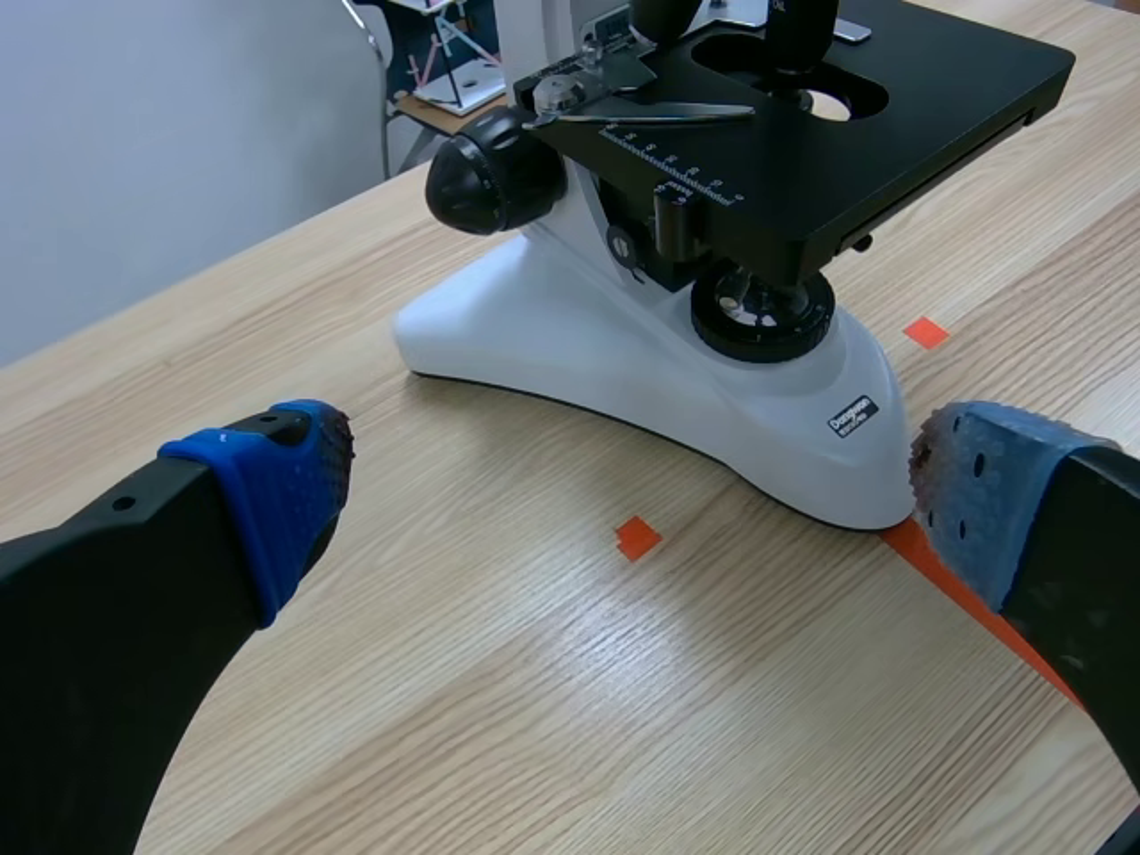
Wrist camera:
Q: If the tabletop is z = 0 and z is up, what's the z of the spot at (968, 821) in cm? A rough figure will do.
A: 0
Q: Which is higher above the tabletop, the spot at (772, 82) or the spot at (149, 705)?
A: spot at (149, 705)
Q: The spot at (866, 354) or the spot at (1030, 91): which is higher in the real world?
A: spot at (1030, 91)
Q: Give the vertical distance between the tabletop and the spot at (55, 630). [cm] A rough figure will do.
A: 25
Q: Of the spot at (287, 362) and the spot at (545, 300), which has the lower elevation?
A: spot at (287, 362)
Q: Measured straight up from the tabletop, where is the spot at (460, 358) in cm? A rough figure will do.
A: 3
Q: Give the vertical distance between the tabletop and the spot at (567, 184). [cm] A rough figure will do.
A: 12
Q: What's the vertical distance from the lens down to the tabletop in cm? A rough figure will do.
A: 31
